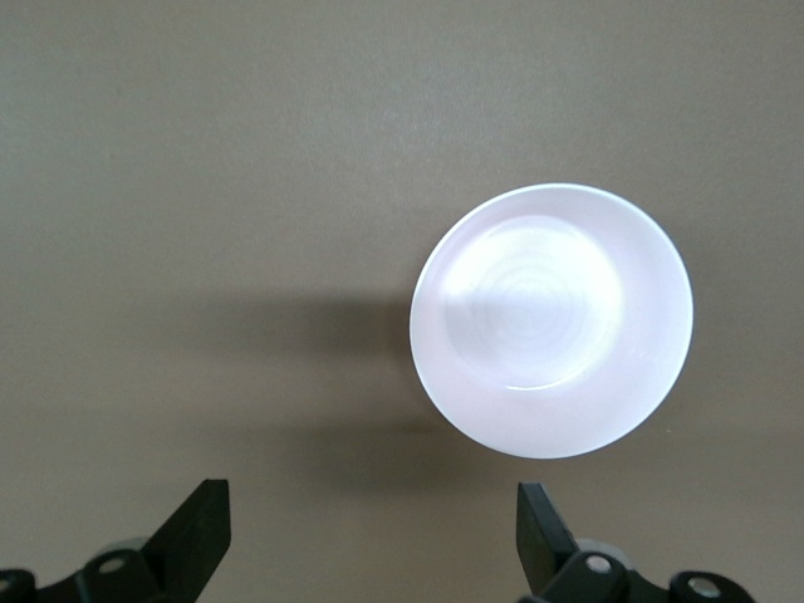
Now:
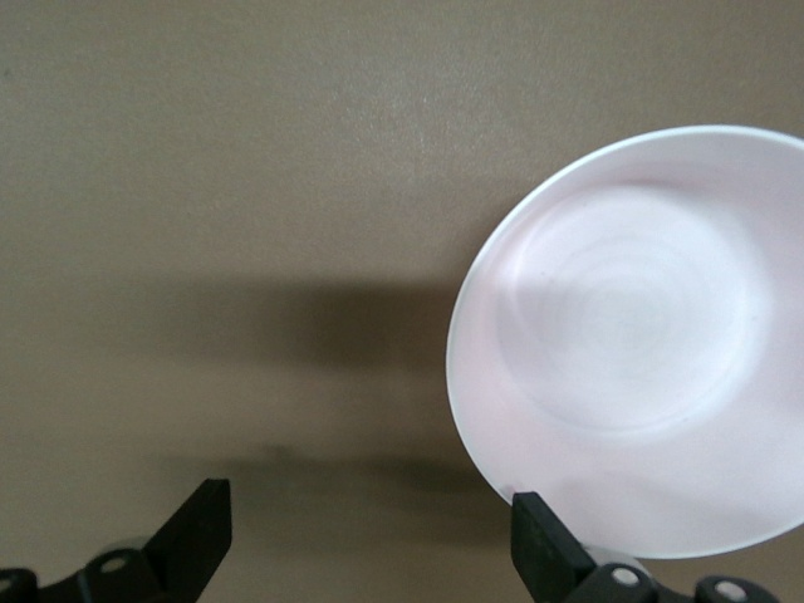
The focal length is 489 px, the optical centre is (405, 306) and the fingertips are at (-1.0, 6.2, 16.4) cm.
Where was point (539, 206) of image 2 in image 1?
[464, 237]
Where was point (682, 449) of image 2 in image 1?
[578, 393]
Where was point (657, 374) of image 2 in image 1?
[558, 346]
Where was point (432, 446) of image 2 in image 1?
[393, 410]
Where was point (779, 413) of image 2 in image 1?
[632, 365]
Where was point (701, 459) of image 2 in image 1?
[588, 398]
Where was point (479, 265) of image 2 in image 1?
[424, 277]
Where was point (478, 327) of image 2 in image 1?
[430, 321]
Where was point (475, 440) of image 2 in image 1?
[444, 402]
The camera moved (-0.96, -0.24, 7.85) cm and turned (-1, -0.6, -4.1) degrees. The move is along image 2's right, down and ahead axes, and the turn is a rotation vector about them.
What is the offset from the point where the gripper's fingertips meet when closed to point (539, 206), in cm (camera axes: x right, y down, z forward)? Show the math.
In image 1: (464, 237)
Lens distortion: small
Corrected for the turn = (464, 237) rotated by (1, 0.6, 4.1) degrees = (474, 233)
Shift in x = 474 - 539 = -65 px
Pixels from centre = 474 - 405 = 69 px
Depth = (focal length * move right - pixels from centre * move ahead) / shift = (489 * (-0.96) - 69 * 7.85) / (-65) = (-469.44 - 541.65) / (-65) = -1011.09 / (-65) = 15.6 cm
Right of the camera = (x - centre x) * depth / focal length = (539 - 405) * 15.6 / 489 = 4.3 cm
Down from the camera = (y - centre y) * depth / focal length = (206 - 306) * 15.6 / 489 = -3.2 cm
From the fingertips = (right, down, depth) - fingertips = (4.3, -3.2, 15.6) - (-1.0, 6.2, 16.4) = (5.3, -9.4, -0.8) cm
Would closing now pinch that exact spot? no
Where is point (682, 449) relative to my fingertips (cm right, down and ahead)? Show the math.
In image 1: (578, 393)
Lens distortion: small
Corrected for the turn = (578, 393) rotated by (1, 0.6, 4.1) degrees = (577, 397)
Shift in x = 577 - 682 = -105 px
Pixels from centre = 577 - 405 = 172 px
Depth = (focal length * move right - pixels from centre * move ahead) / shift = (489 * (-0.96) - 172 * 7.85) / (-105) = (-469.44 - 1350.2) / (-105) = -1819.64 / (-105) = 17.3 cm
Right of the camera = (x - centre x) * depth / focal length = (682 - 405) * 17.3 / 489 = 9.8 cm
Down from the camera = (y - centre y) * depth / focal length = (449 - 306) * 17.3 / 489 = 5.1 cm
From the fingertips = (right, down, depth) - fingertips = (9.8, 5.1, 17.3) - (-1.0, 6.2, 16.4) = (10.8, -1.1, 0.9) cm
Would closing now pinch that exact spot? no
